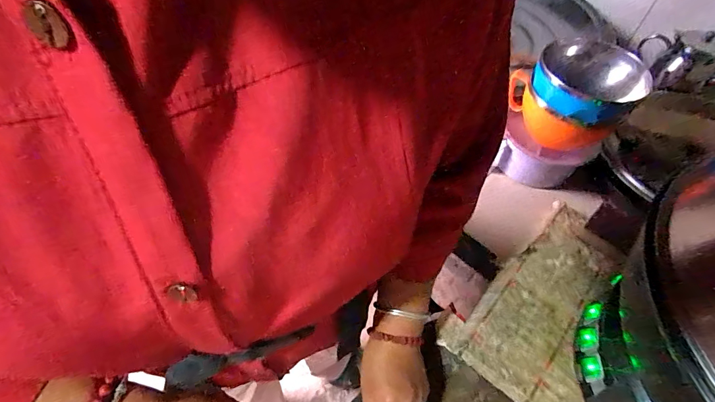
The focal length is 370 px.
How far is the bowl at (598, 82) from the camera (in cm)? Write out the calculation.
Edges: (529, 82), (652, 82)
True size ≈ 17.3 cm
Size in the image = 652 - 529 = 123 px
Depth = focal length × true size / size in the image = 370 × 17.3 / 123 = 52.0 cm
